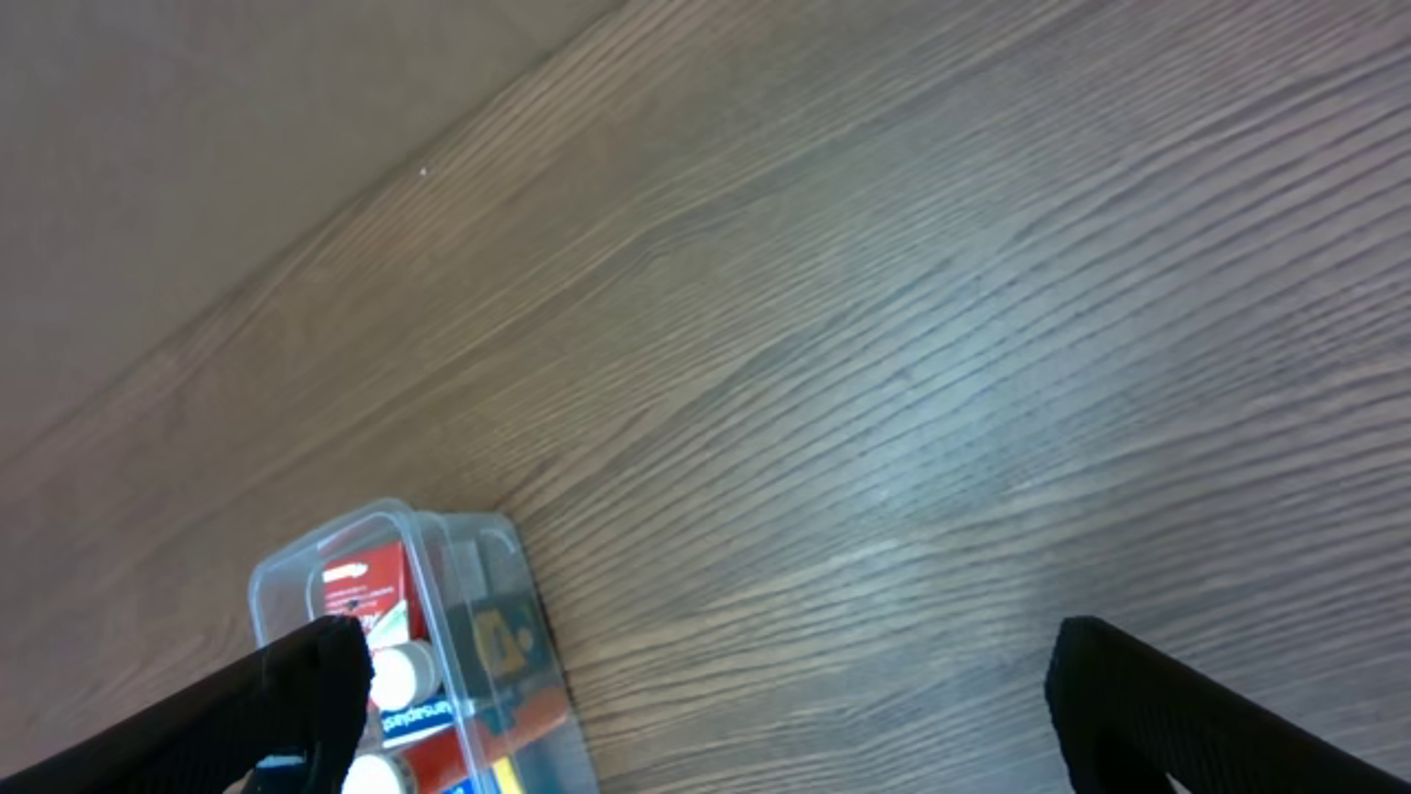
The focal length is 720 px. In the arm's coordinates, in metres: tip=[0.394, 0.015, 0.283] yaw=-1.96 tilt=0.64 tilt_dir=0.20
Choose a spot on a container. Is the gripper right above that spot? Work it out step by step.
Container: pixel (457, 598)
Spot straight below the gripper: (923, 509)
Offset right in the image ≈ -0.240 m
Offset up in the image ≈ -0.052 m
Image right, in the arm's axes = (cos(yaw), sin(yaw)) = (cos(-1.96), sin(-1.96)) = (-0.379, -0.925)
Image up, in the arm's axes = (-sin(yaw), cos(yaw)) = (0.925, -0.379)
Move = offset right * image right + offset up * image up = -0.240 * (-0.379, -0.925) + (-0.052) * (0.925, -0.379) = (0.043, 0.242) m
Target = tip + move = (0.394, 0.015) + (0.043, 0.242) = (0.437, 0.257) m
Distance to move = sqrt(0.043^2 + 0.242^2) = 0.246 m
Lined up (within 0.02 m)? 0.246 >= 0.02, so no
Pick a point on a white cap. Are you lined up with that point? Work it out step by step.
White cap: pixel (404, 662)
Spot straight below the gripper: (923, 509)
Offset right in the image ≈ -0.270 m
Offset up in the image ≈ -0.088 m
Image right, in the arm's axes = (cos(yaw), sin(yaw)) = (cos(-1.96), sin(-1.96)) = (-0.379, -0.925)
Image up, in the arm's axes = (-sin(yaw), cos(yaw)) = (0.925, -0.379)
Move = offset right * image right + offset up * image up = -0.270 * (-0.379, -0.925) + (-0.088) * (0.925, -0.379) = (0.021, 0.283) m
Target = tip + move = (0.394, 0.015) + (0.021, 0.283) = (0.415, 0.298) m
Distance to move = sqrt(0.021^2 + 0.283^2) = 0.284 m
Lined up (within 0.02 m)? 0.284 >= 0.02, so no
